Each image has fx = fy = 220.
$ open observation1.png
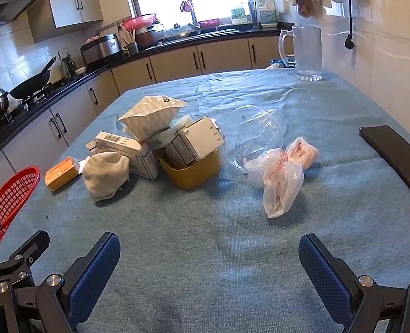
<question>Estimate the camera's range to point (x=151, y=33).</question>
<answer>1622 mm.</answer>
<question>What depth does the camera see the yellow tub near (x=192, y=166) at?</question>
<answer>238 mm.</answer>
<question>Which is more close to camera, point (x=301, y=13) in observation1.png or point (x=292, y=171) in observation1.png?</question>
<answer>Point (x=292, y=171) in observation1.png.</answer>
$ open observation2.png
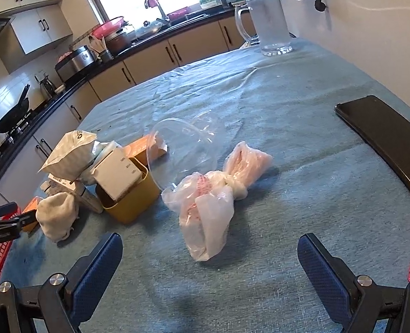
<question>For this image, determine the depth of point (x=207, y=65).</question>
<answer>517 mm.</answer>
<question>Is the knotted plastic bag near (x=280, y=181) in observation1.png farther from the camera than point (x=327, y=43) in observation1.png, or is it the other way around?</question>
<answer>Point (x=327, y=43) in observation1.png.</answer>
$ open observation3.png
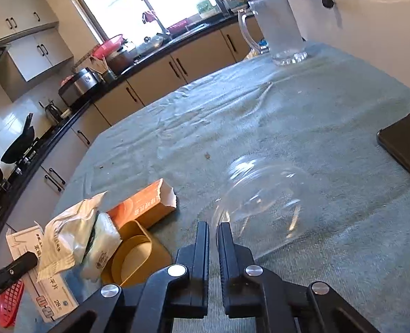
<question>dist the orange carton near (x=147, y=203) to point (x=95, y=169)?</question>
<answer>293 mm.</answer>
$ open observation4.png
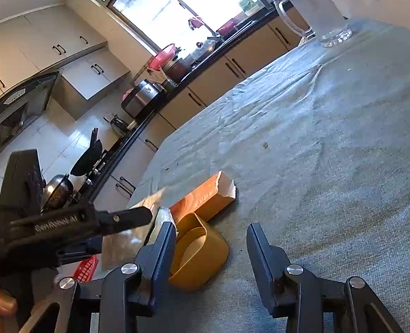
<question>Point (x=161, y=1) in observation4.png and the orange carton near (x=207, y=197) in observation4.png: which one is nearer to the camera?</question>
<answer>The orange carton near (x=207, y=197) in observation4.png.</answer>
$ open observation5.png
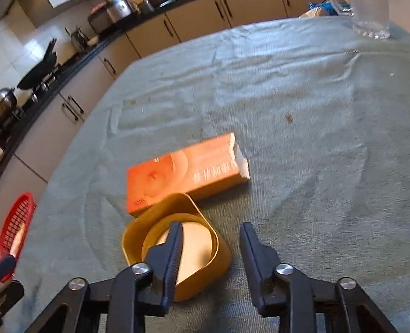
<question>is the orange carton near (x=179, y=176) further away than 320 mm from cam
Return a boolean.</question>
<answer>False</answer>
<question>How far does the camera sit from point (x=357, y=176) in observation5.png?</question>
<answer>135 mm.</answer>
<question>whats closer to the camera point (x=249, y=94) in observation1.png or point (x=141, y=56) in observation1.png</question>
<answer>Point (x=249, y=94) in observation1.png.</answer>
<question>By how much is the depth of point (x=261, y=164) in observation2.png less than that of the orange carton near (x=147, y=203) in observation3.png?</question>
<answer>43 mm.</answer>
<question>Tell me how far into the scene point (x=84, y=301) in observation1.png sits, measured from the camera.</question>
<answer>62 mm.</answer>
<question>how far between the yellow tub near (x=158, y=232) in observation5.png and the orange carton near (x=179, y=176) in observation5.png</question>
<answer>47 mm.</answer>
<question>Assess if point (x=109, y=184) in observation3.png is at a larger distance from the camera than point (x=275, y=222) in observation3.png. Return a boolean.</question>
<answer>True</answer>
